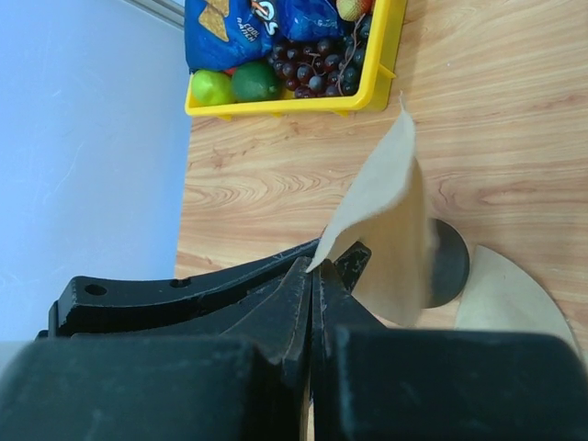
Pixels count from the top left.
Input: Tell me which of pixel <262, 105> and pixel <368, 78> is more distant from the lens.
A) pixel <262, 105>
B) pixel <368, 78>
Output: A)
Input: What distance separates pixel <575, 310> from the camera?
A) 30.2 centimeters
B) 101.6 centimeters
C) 16.4 centimeters
D) 55.4 centimeters
Output: A)
Input: Is distance camera to pixel <579, 146> smaller than 13 centimeters?
A) Yes
B) No
Output: B)
